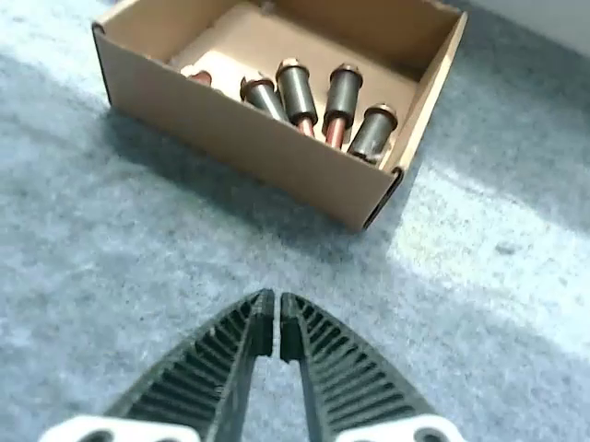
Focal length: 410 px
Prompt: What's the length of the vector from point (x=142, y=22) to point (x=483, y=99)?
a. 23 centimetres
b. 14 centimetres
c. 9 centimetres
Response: a

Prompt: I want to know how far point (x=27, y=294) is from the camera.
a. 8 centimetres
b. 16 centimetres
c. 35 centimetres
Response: b

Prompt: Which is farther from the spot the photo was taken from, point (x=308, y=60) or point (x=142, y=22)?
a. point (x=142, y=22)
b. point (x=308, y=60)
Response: b

